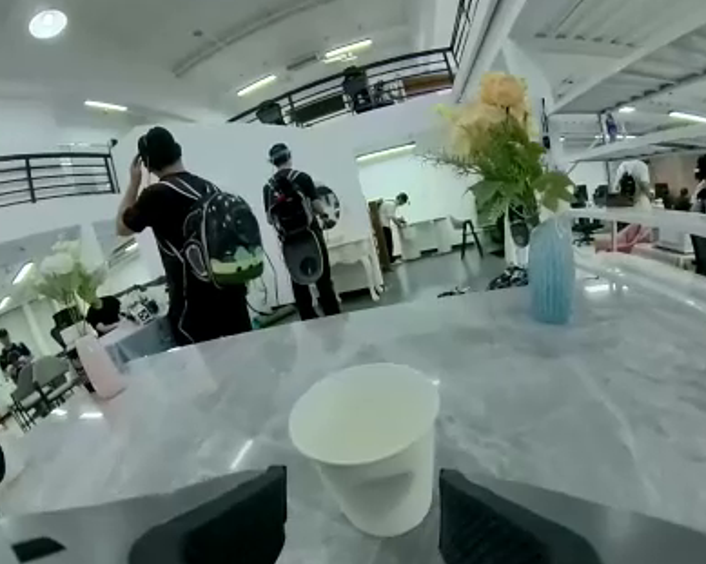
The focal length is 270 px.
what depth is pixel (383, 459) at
The camera is 8.6 cm from pixel (383, 459).

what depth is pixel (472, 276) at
The camera is 335.9 cm from pixel (472, 276).

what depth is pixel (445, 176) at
The camera is 519.8 cm from pixel (445, 176).

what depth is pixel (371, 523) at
The camera is 10.3 cm from pixel (371, 523).

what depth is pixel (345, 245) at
The camera is 319.6 cm from pixel (345, 245).

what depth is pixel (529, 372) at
The camera is 21.2 cm from pixel (529, 372).

